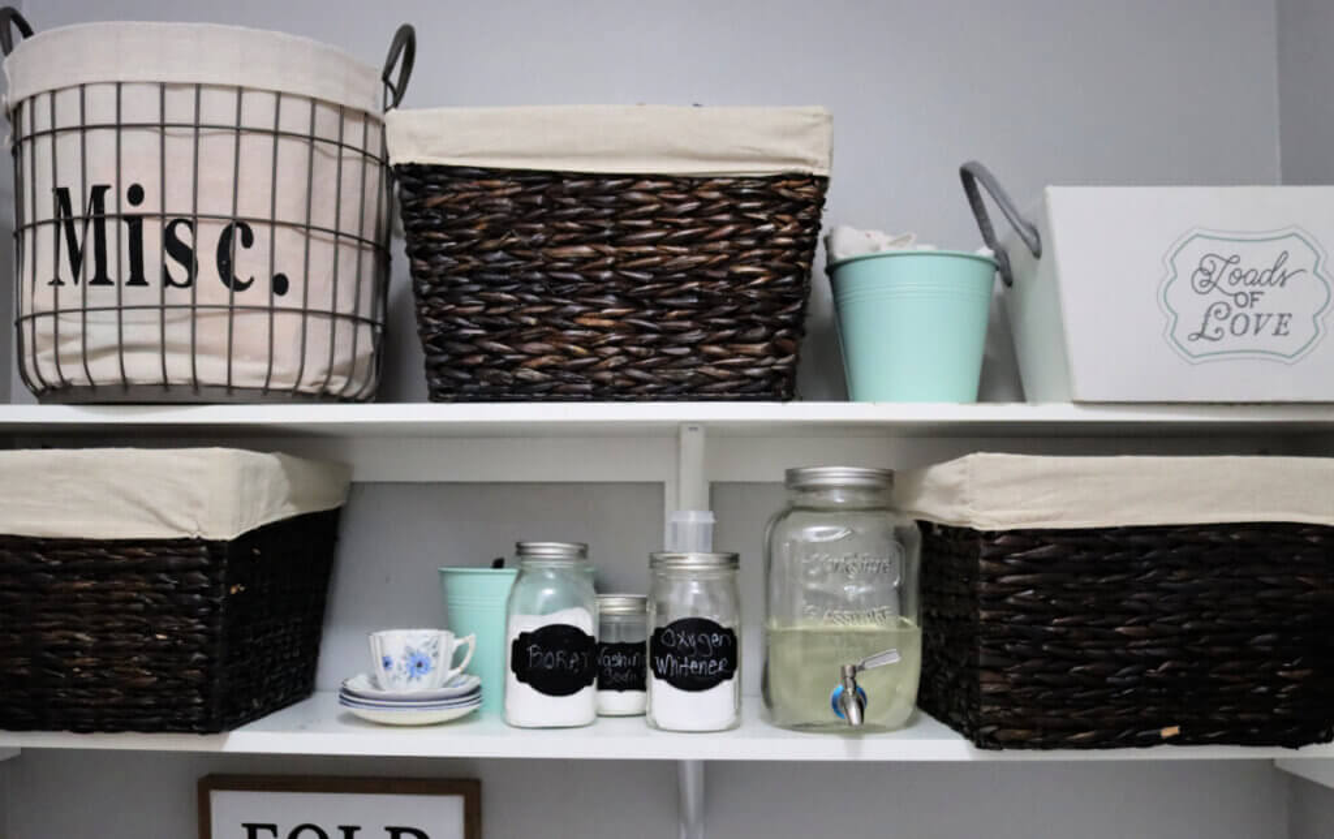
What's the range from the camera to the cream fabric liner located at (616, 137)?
Around 182.6 cm.

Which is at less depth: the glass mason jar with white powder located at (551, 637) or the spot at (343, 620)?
The glass mason jar with white powder located at (551, 637).

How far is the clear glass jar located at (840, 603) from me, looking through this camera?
Around 186.2 cm.

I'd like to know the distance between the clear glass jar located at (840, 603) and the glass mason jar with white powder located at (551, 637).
Around 29.7 cm.

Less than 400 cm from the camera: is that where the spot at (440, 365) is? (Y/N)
Y.

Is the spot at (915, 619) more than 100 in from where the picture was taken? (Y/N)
N.

